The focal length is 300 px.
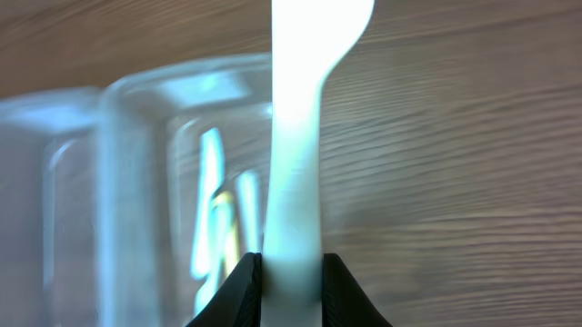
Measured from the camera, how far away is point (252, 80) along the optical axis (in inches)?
12.32

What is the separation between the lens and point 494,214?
30.5cm

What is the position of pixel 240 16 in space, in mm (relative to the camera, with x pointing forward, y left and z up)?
(387, 63, 192)

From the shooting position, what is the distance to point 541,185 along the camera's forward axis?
30.0 centimetres

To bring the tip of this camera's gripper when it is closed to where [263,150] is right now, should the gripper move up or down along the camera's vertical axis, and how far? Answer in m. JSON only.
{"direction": "up", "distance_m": 0.049}

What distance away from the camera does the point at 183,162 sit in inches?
14.83

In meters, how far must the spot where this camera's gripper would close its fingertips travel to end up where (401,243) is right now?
0.261

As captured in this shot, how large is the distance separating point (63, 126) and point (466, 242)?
1.657 ft

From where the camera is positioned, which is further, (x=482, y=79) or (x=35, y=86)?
(x=35, y=86)

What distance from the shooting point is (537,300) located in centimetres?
28.9

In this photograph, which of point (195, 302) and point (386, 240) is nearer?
point (386, 240)

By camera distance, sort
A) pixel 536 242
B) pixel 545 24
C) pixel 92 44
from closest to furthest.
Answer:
pixel 536 242 < pixel 545 24 < pixel 92 44

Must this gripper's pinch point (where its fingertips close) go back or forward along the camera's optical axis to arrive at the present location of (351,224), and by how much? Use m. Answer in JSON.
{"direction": "forward", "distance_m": 0.236}

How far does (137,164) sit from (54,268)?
18.3 cm

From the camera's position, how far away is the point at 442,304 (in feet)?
0.997

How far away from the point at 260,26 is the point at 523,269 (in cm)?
40.4

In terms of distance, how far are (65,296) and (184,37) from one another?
0.380 m

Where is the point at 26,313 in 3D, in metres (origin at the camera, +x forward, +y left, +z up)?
(0.394, 0.352, -0.204)

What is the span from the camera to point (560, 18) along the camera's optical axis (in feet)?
1.034

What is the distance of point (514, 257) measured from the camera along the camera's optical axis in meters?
0.297

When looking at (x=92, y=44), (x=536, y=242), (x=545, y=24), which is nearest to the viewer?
(x=536, y=242)

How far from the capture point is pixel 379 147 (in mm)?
335

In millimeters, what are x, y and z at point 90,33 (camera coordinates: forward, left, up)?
(431, 292, 191)

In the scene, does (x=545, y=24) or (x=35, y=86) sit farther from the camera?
(x=35, y=86)

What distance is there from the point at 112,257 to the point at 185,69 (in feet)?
0.626

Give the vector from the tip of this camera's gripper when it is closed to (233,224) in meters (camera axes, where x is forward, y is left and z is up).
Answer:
(0.251, 0.064, -0.039)

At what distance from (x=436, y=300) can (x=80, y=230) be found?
44.7cm
